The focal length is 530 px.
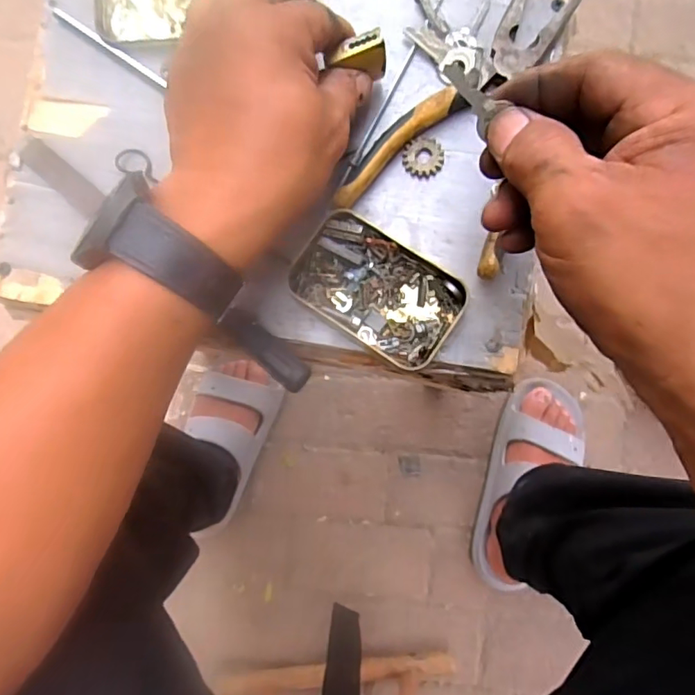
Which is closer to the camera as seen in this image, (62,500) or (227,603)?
(62,500)

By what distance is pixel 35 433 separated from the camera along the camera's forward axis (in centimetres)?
19.3

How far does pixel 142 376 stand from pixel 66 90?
0.23m

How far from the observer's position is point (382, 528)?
2.422ft

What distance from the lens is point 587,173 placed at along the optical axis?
0.577ft

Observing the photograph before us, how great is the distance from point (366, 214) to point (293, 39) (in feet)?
0.36

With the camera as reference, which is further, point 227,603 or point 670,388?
point 227,603

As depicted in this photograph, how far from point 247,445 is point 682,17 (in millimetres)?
837

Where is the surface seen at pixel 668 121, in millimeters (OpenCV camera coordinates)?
(106, -74, 172)

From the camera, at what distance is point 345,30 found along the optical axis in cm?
27.7

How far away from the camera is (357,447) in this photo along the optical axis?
29.11 inches

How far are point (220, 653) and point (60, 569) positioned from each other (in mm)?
609

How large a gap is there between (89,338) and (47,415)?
0.03m

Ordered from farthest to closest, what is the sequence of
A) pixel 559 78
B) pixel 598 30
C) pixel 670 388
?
pixel 598 30
pixel 559 78
pixel 670 388

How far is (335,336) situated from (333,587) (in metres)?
0.54

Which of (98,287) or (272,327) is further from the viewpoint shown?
(272,327)

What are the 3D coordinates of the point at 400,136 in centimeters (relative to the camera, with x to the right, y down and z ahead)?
(3.1, -12.1, 30.3)

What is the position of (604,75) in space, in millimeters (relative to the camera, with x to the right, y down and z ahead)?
(92, -98, 189)

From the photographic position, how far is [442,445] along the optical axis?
2.434 feet

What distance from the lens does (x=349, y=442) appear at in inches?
29.00

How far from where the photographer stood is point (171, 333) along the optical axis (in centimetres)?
21.7

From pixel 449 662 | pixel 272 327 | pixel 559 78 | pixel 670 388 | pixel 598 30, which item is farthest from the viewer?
pixel 598 30

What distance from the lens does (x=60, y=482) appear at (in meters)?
0.20
